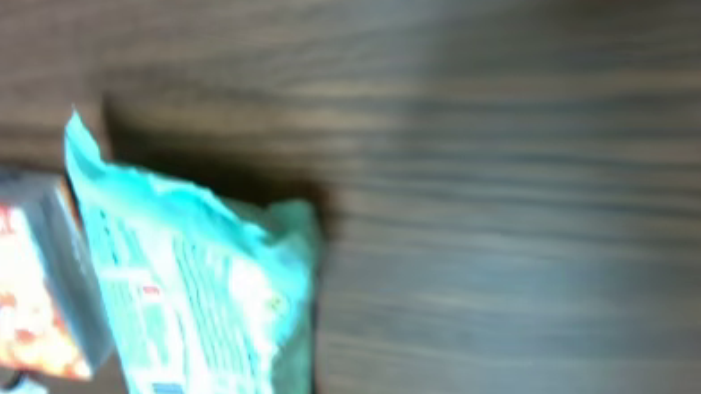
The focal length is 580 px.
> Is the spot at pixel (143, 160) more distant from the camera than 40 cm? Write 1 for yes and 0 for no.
0
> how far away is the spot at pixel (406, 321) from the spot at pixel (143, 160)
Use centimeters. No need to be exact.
10 cm
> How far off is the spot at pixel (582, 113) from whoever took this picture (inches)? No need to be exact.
5 in
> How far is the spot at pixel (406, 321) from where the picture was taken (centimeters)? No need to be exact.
19 cm
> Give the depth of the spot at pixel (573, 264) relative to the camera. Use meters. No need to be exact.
0.16 m
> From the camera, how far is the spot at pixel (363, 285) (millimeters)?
184 mm
